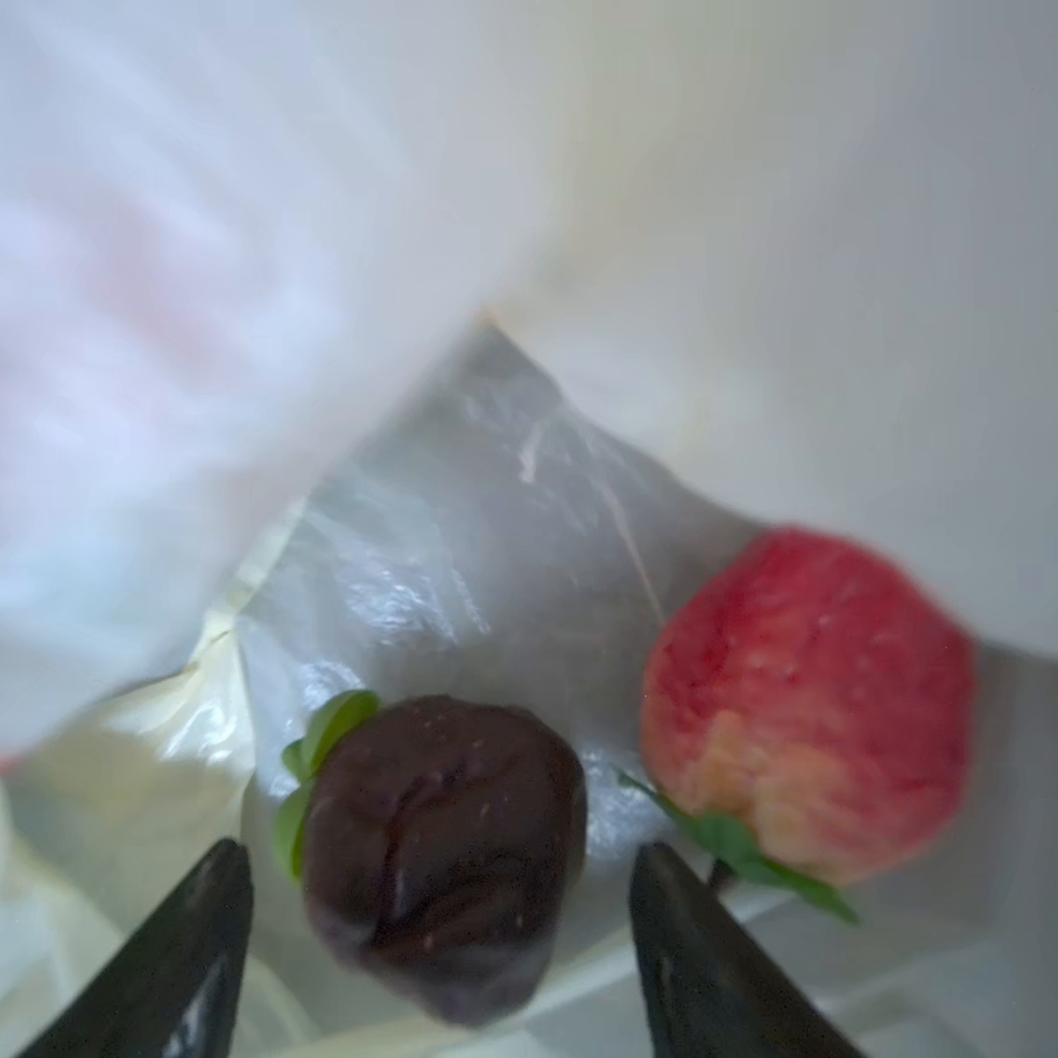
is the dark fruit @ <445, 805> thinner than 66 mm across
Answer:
Yes
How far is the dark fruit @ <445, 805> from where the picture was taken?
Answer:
0.107 m
